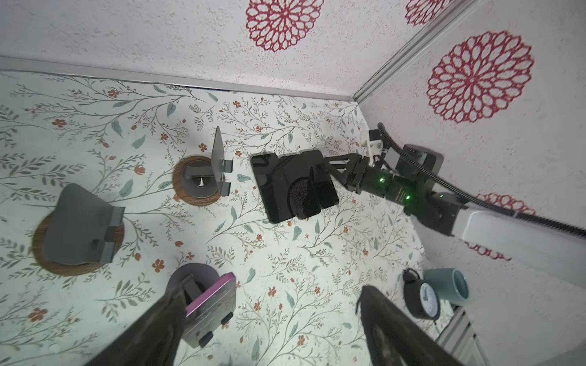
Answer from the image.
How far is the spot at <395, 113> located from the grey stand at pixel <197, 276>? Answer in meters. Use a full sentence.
From the spot at <395, 113> to the grey stand at pixel <197, 276> it is 0.770 metres.

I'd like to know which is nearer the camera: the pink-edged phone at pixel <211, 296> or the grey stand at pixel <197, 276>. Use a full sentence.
Of the pink-edged phone at pixel <211, 296> and the grey stand at pixel <197, 276>, nearest the camera position is the pink-edged phone.

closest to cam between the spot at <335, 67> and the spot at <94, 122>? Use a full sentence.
Looking at the spot at <335, 67> and the spot at <94, 122>, the camera sits closer to the spot at <94, 122>.

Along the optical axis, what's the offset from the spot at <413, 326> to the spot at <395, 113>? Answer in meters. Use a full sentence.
Behind the spot at <413, 326>, at a greater camera distance, sits the spot at <395, 113>, by 0.657 metres.

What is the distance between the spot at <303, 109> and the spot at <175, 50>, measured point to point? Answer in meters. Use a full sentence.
The actual distance between the spot at <303, 109> and the spot at <175, 50> is close to 0.348 metres.

